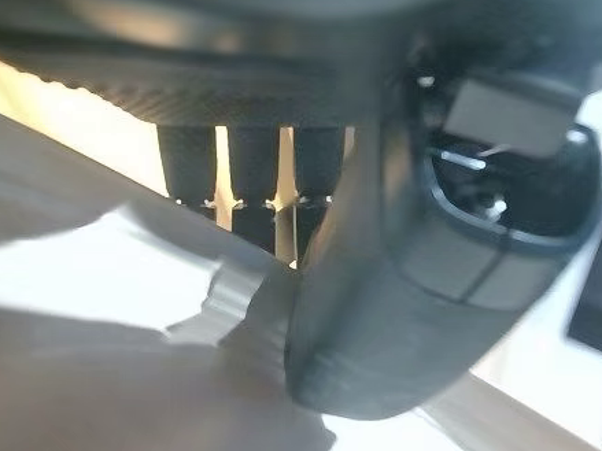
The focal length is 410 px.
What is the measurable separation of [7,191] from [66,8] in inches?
2.37

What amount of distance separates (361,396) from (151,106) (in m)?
0.07

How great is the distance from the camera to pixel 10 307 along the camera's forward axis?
0.308ft

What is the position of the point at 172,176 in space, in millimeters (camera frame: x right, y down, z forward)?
(-37, -14, 123)

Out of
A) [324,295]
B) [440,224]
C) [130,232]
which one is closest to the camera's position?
[440,224]

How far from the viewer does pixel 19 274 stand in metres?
0.10

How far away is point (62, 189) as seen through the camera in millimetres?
100

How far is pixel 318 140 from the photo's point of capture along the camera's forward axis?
112 millimetres

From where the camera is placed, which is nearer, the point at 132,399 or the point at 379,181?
the point at 379,181

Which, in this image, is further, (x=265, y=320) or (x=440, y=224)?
(x=265, y=320)

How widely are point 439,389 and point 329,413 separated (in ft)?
0.09

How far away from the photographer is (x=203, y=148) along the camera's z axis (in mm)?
117

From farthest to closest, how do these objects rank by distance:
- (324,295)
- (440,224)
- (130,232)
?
1. (130,232)
2. (324,295)
3. (440,224)

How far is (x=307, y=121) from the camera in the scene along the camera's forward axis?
7.1cm

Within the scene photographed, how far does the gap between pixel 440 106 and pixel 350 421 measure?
0.07 metres

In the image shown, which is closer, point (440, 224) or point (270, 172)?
point (440, 224)

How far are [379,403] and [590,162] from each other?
0.06m

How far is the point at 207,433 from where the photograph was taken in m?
0.09

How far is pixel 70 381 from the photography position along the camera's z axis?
8.6 centimetres

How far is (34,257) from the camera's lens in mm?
98

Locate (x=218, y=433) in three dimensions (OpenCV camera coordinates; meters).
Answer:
(-0.017, 0.043, 0.086)

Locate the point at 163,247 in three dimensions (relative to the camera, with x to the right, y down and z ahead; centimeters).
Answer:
(-3.5, 0.6, 10.6)
